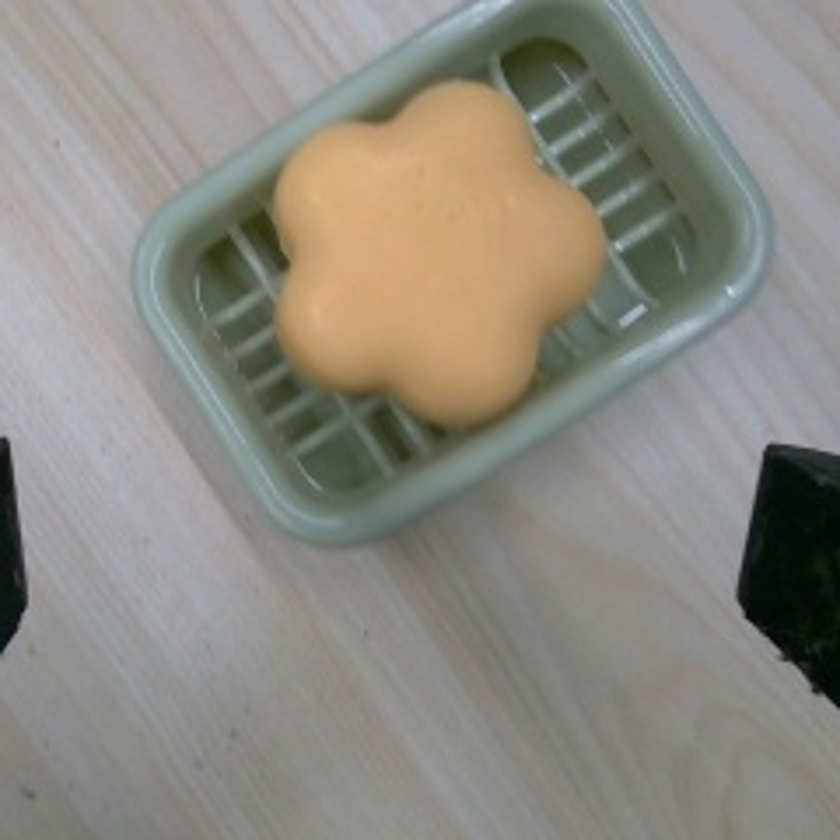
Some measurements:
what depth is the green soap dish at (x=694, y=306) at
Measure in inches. 6.1 inches or so.
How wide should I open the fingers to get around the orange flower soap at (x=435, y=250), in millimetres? About 58 millimetres across.
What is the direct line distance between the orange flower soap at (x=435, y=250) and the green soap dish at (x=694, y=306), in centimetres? Close to 5.9 centimetres.
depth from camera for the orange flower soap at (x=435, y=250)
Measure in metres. The orange flower soap at (x=435, y=250) sits about 0.136 metres away.
